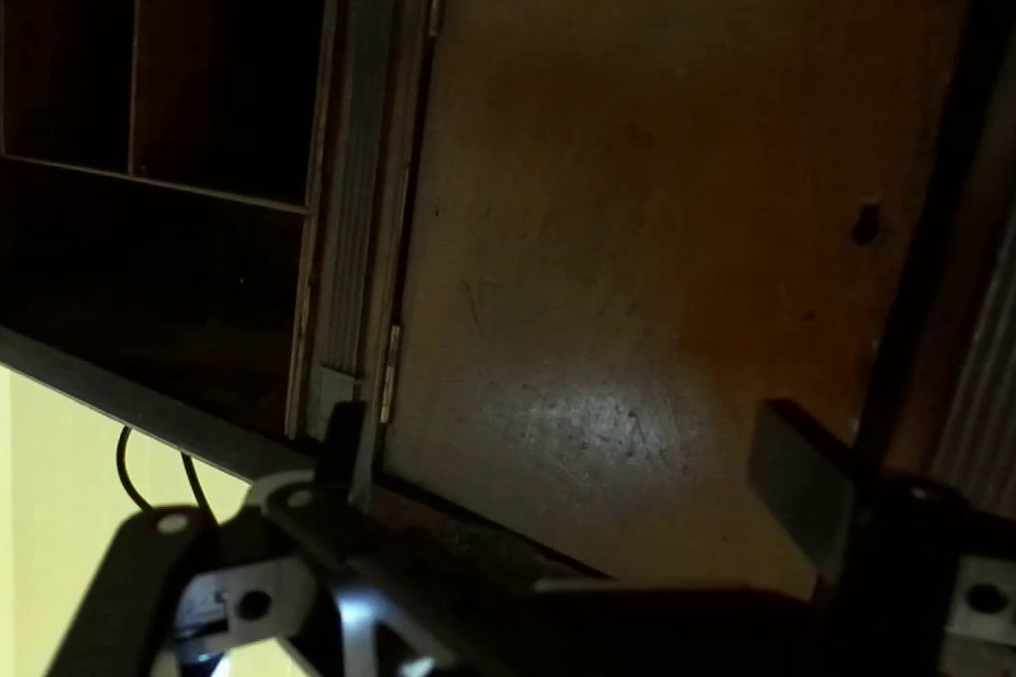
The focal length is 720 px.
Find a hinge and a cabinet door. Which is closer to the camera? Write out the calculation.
Hinge: pixel (390, 373), depth ≈ 26.4 cm
Cabinet door: pixel (611, 247), depth ≈ 21.0 cm
Compare the depths: 21.0 < 26.4
Closer to the camera: cabinet door
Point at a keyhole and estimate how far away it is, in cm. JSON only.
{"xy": [867, 225], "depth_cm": 17.1}
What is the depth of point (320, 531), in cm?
10.6
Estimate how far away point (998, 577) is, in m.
0.11
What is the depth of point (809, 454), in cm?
13.6
